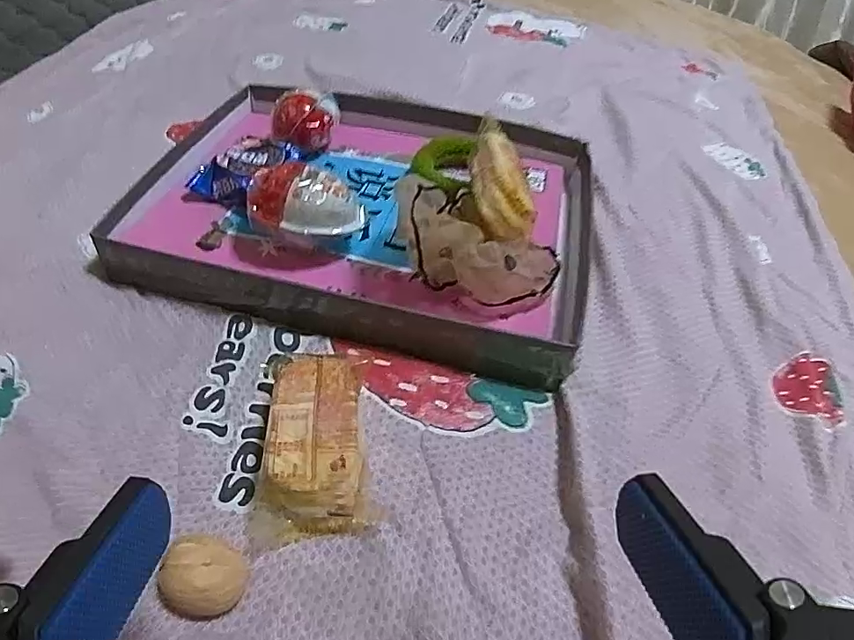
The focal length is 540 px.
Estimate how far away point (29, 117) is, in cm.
46.3
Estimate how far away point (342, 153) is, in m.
0.42
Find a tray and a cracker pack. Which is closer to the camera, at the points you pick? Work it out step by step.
Tray: at (332, 308), depth ≈ 28.8 cm
Cracker pack: at (314, 445), depth ≈ 21.7 cm
Compare the depths: 21.7 < 28.8
Closer to the camera: cracker pack
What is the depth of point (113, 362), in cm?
27.5
